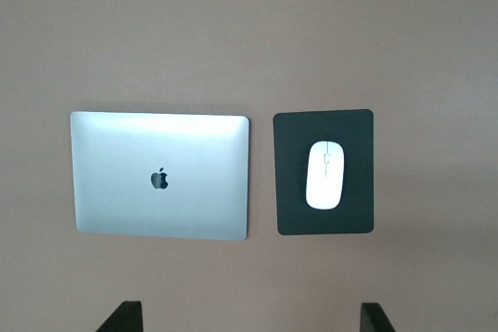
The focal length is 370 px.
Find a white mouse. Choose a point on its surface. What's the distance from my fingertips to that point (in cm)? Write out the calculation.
Where the fingertips would meet: at (251, 322), depth ≈ 16.4 cm
White mouse: at (325, 163), depth ≈ 60.2 cm
Ahead = object depth - fingertip depth = 60.2 - 16.4 = 43.8 cm
Right of the fingertips ≈ 9.3 cm
Down from the fingertips ≈ -9.3 cm
Distance = √(ahead² + right² + down²) = √(43.8² + 9.3² + (-9.3)²) = 45.7 cm
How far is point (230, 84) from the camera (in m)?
0.610
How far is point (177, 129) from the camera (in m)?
0.618
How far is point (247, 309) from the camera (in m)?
0.670
